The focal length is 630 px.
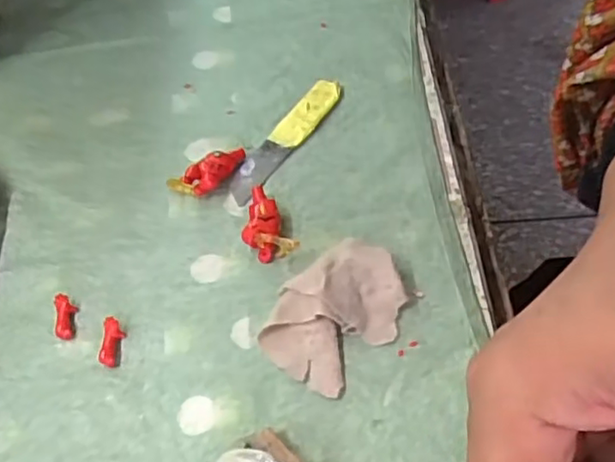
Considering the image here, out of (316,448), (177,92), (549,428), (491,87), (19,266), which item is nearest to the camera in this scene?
(549,428)

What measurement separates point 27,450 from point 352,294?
0.163 metres

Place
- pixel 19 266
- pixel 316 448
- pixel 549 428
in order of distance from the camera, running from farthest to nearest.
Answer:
pixel 19 266, pixel 316 448, pixel 549 428

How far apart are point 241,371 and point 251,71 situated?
20.4 centimetres

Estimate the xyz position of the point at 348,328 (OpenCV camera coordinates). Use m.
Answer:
(0.020, 0.046, 0.301)

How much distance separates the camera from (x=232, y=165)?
0.361 metres

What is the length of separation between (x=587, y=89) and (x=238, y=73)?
22.3 cm

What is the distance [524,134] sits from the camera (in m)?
1.211

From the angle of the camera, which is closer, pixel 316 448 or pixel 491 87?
pixel 316 448

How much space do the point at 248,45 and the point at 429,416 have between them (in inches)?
10.58

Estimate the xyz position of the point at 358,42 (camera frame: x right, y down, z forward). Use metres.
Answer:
(0.034, -0.126, 0.418)

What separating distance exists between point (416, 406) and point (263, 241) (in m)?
0.109

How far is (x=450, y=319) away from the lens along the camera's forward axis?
30.7cm

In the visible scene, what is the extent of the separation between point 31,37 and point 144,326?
0.827ft

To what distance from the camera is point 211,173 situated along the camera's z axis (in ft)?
1.146

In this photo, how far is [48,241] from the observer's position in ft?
1.141

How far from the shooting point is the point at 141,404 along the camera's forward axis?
291 millimetres

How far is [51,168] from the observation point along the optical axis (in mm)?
377

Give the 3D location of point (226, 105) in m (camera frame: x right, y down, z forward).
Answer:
(-0.051, -0.079, 0.395)

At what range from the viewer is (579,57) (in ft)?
0.967

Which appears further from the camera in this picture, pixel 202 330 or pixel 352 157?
pixel 352 157

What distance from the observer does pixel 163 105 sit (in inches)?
15.82

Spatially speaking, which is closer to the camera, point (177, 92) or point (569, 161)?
point (569, 161)
